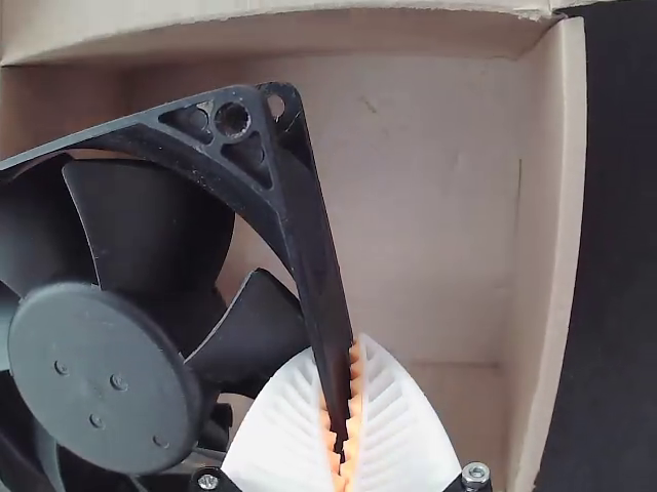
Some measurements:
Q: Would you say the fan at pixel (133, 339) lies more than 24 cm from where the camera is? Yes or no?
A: No.
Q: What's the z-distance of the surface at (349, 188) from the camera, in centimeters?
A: Around 21.7 cm.
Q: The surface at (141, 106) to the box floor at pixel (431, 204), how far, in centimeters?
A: Around 13.1 cm.
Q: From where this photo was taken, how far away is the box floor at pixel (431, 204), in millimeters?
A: Around 211 mm.
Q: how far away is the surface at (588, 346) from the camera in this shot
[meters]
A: Around 0.209 m.
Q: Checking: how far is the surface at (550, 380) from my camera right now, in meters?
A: Around 0.128 m.
